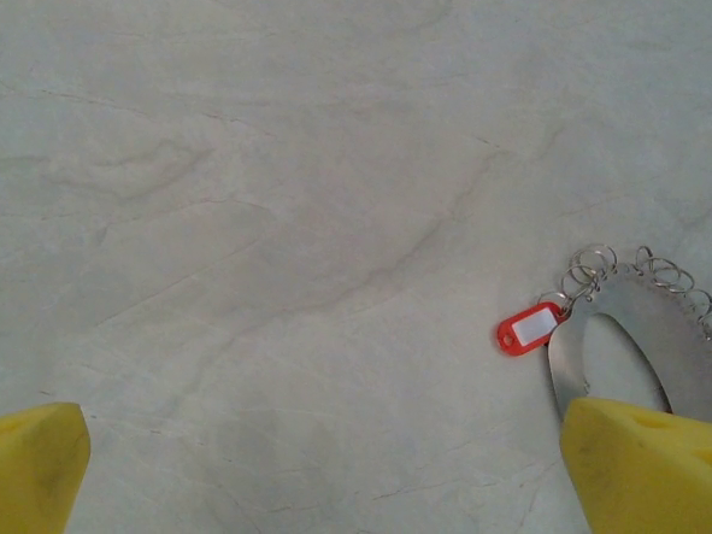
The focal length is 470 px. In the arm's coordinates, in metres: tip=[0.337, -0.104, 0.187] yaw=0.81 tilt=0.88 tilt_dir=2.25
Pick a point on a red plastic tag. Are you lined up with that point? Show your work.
Red plastic tag: at (530, 328)
Where the gripper would land, going straight down: (272, 444)
Error right in the image ≈ 0.154 m
Error up in the image ≈ 0.064 m
Image right, in the arm's axes = (cos(yaw), sin(yaw)) = (cos(0.81), sin(0.81)) = (0.689, 0.724)
Image up, in the arm's axes = (-sin(yaw), cos(yaw)) = (-0.724, 0.689)
Move = error right × image right + error up × image up = 0.154 × (0.689, 0.724) + 0.064 × (-0.724, 0.689) = (0.060, 0.156) m
New position = tip + move = (0.337, -0.104) + (0.060, 0.156) = (0.397, 0.052) m
Distance to move = √(0.060² + 0.156²) = 0.167 m
Lined up (within 0.02 m)? 0.167 ≥ 0.02, so no
